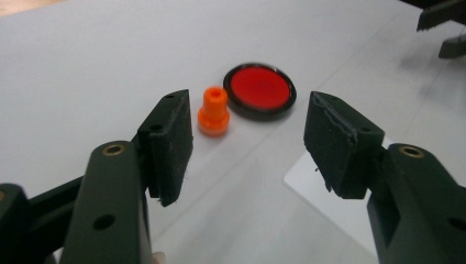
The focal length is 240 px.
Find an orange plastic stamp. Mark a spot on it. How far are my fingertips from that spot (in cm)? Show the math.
Where the fingertips would meet: pixel (243, 121), depth ≈ 10.8 cm
Orange plastic stamp: pixel (212, 113), depth ≈ 18.1 cm
Forward = object depth - fingertip depth = 18.1 - 10.8 = 7.3 cm
Right of the fingertips ≈ -2.0 cm
Down from the fingertips ≈ -0.9 cm
Total distance = √(forward² + right² + down²) = √(7.3² + (-2.0)² + (-0.9)²) = 7.6 cm
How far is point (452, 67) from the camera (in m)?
0.310
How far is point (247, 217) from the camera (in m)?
0.158
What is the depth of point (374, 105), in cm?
24.5
